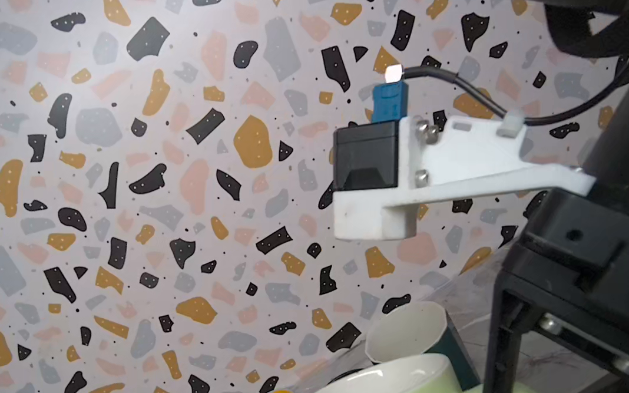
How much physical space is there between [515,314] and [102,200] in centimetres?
55.7

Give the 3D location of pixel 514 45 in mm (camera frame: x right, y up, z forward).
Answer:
(270, 187, 639)

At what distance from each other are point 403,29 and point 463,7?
83 millimetres

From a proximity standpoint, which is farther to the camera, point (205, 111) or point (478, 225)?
point (478, 225)

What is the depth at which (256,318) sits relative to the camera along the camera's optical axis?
61.3 cm

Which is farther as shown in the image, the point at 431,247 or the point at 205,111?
the point at 431,247

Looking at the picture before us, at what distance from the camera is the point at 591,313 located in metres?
0.13

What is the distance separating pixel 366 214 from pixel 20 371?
0.66 metres

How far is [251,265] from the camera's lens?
60.3cm

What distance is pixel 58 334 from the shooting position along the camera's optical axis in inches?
21.67

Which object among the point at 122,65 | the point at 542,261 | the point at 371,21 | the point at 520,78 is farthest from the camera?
the point at 520,78

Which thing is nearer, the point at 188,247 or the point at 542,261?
the point at 542,261

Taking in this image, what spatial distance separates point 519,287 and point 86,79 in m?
0.57

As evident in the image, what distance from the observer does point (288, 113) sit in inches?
23.28

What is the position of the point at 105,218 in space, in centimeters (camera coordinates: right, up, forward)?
(-31.1, -3.1, 55.2)

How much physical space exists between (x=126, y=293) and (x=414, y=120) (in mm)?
543

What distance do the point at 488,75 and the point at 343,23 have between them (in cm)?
21.9

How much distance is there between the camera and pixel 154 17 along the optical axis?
54.5 centimetres

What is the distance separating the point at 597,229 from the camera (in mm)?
110

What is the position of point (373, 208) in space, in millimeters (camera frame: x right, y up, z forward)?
(23, -6, 171)

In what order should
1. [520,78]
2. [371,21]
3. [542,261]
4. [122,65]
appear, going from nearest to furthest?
[542,261], [122,65], [371,21], [520,78]

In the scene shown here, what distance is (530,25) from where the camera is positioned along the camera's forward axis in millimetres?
640

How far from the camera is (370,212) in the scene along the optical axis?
17.2cm
